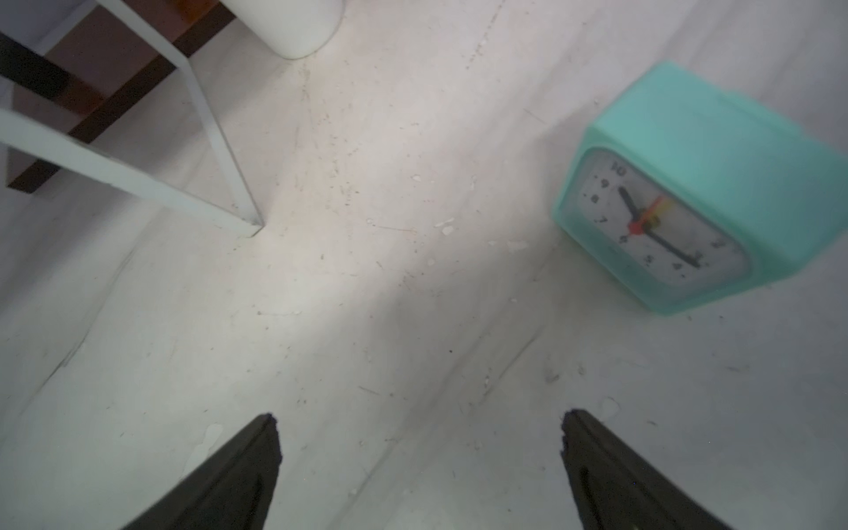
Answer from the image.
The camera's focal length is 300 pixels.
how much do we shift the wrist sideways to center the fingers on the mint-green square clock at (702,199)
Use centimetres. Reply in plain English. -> Lining my fingers up with the mint-green square clock at (702,199) takes a sideways move of 7.2 centimetres to the right.
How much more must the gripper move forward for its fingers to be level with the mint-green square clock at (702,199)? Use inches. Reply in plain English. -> The approach-axis offset between the TCP and the mint-green square clock at (702,199) is 0.5 inches.
